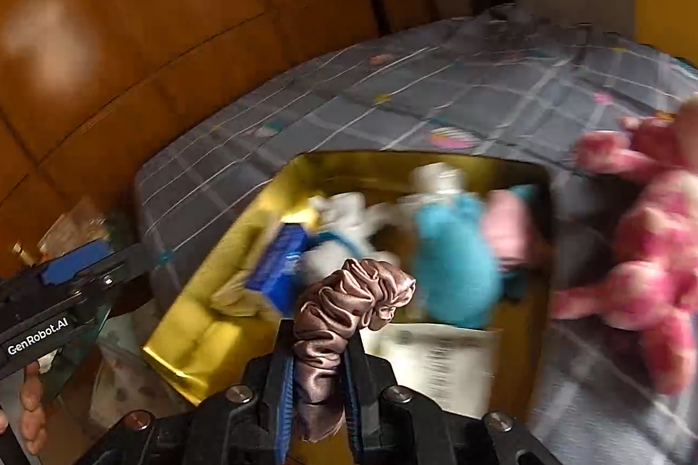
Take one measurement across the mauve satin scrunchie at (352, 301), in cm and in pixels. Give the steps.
True size ≈ 5.5 cm
Opposite edges: (296, 406), (374, 259)
Size in pixels = √((374 − 296)² + (406 − 259)²) = 166 px
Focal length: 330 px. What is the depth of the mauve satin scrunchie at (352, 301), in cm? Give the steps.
Distance = focal length × true size ÷ size in pixels = 330 × 5.5 ÷ 166 = 10.9 cm
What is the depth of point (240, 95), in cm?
88.3
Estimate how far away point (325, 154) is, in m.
0.364
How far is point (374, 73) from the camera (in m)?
0.591
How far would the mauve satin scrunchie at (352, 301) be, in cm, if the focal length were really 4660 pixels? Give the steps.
Distance = focal length × true size ÷ size in pixels = 4660 × 5.5 ÷ 166 = 154.4 cm
